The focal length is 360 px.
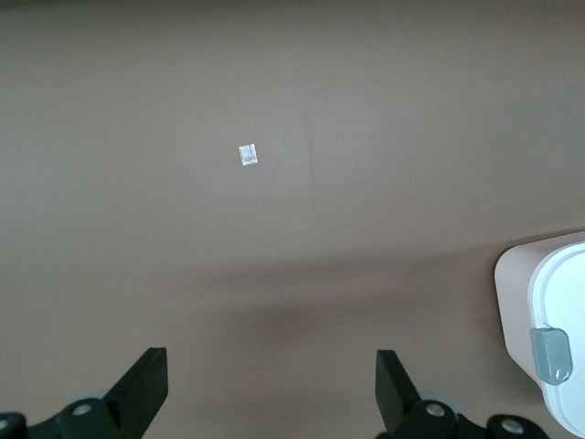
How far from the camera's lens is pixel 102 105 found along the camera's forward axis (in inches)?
20.53

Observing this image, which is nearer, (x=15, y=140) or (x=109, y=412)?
(x=109, y=412)

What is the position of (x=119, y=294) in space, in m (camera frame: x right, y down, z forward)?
(-0.278, 0.113, 0.555)

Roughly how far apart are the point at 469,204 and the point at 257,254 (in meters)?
0.329

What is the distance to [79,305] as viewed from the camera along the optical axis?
559mm

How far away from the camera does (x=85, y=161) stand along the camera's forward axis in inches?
20.94

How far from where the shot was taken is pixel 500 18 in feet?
1.638

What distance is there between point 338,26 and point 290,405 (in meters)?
0.587

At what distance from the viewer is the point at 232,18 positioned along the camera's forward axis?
504 mm

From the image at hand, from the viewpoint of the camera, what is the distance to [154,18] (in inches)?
19.94

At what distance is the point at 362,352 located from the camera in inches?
22.08

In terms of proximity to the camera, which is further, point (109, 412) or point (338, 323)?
point (338, 323)

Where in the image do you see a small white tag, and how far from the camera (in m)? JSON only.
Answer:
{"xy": [247, 155], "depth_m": 0.526}

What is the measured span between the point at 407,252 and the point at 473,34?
12.95 inches

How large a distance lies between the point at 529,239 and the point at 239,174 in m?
0.451

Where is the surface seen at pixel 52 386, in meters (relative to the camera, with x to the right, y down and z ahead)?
(-0.397, 0.267, 0.575)

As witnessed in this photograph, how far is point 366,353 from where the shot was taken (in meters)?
0.561

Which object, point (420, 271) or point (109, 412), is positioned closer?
point (109, 412)
